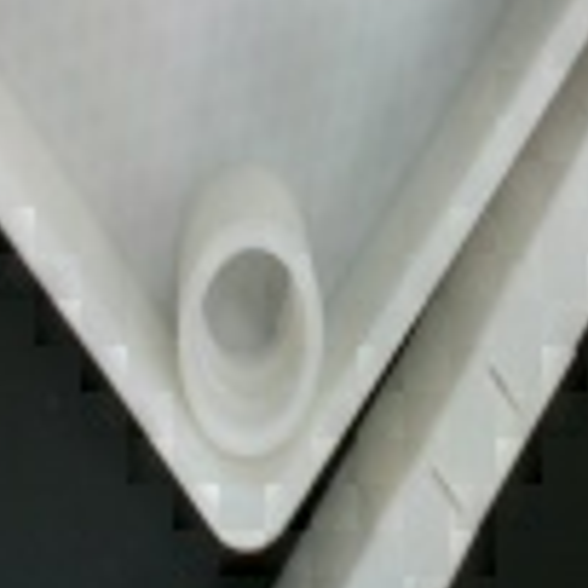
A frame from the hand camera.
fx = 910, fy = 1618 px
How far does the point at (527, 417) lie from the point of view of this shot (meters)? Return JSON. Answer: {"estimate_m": 0.222}
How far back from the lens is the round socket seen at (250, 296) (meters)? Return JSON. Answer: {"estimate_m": 0.231}
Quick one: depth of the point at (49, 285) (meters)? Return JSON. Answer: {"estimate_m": 0.201}
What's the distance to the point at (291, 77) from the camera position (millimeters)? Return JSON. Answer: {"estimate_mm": 227}
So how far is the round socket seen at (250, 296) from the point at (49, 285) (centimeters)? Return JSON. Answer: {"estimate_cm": 5.1}
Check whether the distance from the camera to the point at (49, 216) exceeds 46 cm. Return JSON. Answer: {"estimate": false}
